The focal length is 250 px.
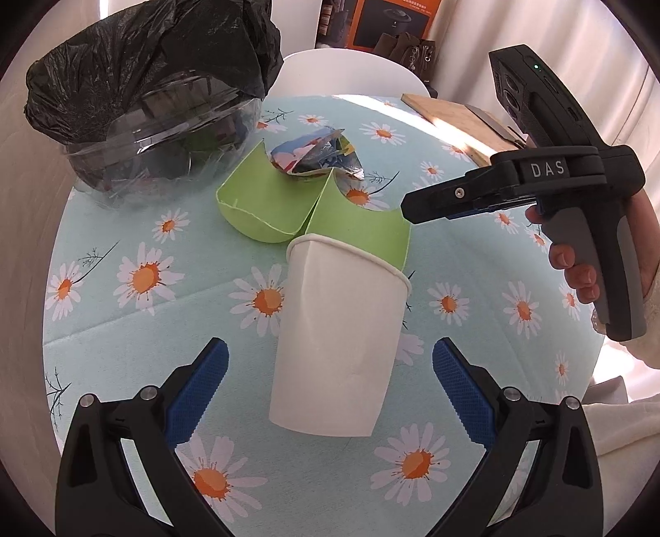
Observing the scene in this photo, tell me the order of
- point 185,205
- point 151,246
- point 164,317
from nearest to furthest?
point 164,317, point 151,246, point 185,205

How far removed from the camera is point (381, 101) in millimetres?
396

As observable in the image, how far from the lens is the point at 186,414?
6.5cm

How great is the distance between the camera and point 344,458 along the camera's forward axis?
12.3 cm

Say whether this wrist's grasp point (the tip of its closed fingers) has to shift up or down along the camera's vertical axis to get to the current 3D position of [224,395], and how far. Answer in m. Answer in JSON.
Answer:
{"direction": "down", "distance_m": 0.043}

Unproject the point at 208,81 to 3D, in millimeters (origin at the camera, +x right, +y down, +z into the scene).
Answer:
(-82, -127, 123)

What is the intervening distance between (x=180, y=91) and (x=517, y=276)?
0.347 meters

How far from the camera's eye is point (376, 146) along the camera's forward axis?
29.7 cm

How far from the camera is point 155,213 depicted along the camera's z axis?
0.633 ft

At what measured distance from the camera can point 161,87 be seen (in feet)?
0.336

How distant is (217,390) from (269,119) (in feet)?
1.075

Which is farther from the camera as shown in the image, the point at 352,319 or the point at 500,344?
the point at 500,344

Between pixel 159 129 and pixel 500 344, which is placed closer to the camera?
pixel 159 129

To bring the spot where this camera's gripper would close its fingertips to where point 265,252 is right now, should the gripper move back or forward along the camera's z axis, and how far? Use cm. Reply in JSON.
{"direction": "forward", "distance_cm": 6.0}

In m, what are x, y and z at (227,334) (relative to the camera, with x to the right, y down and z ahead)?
(-0.067, 0.043, 0.153)

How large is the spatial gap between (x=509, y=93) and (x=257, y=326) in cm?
25.1

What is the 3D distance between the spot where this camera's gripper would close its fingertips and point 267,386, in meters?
0.054

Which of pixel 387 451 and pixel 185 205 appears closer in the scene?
pixel 387 451

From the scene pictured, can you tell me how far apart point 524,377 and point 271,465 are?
0.713ft

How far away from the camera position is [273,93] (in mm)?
378

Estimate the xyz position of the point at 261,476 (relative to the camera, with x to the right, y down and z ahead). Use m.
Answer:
(-0.040, 0.124, 0.110)

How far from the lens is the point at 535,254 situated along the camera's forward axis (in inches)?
9.89

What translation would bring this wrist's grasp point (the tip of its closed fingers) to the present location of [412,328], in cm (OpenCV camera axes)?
(6.1, 0.9, 4.6)

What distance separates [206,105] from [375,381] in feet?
0.684

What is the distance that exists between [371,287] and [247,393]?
98 mm

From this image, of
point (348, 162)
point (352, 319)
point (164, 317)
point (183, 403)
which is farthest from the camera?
point (348, 162)

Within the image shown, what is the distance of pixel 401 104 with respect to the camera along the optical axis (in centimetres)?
40.9
